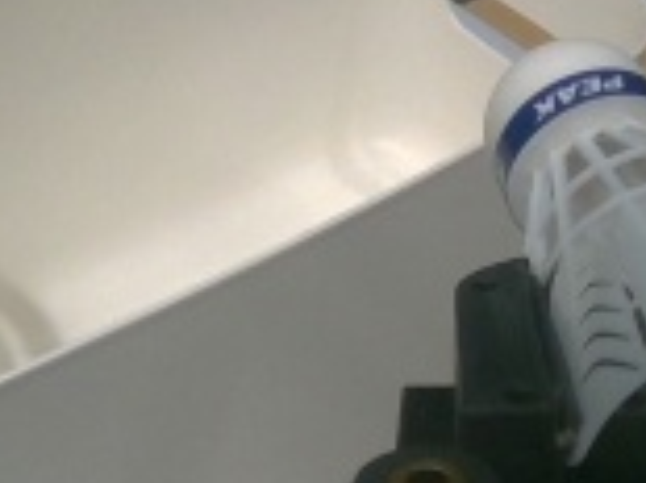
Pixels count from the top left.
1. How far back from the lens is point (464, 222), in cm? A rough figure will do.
26 centimeters
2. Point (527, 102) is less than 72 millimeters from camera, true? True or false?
false
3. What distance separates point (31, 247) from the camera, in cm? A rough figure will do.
41 centimeters
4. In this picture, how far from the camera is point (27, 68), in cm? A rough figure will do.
37 centimeters
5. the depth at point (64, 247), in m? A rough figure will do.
0.42 meters
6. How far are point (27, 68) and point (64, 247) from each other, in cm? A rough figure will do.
9 centimeters
